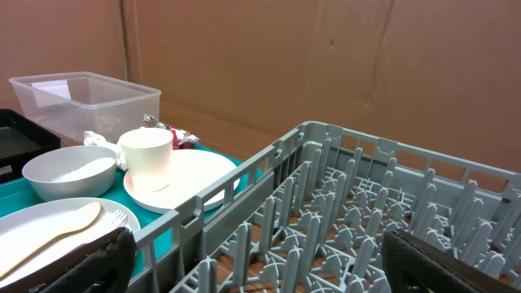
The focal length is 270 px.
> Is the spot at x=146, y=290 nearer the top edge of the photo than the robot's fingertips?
No.
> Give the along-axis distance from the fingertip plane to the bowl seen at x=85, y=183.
It's 0.238 meters.
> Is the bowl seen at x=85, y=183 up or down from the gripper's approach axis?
Go down.
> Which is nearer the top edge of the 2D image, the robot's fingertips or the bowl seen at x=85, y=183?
The bowl seen at x=85, y=183 is closer to the top edge than the robot's fingertips.
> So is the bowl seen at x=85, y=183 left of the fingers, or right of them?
Left!
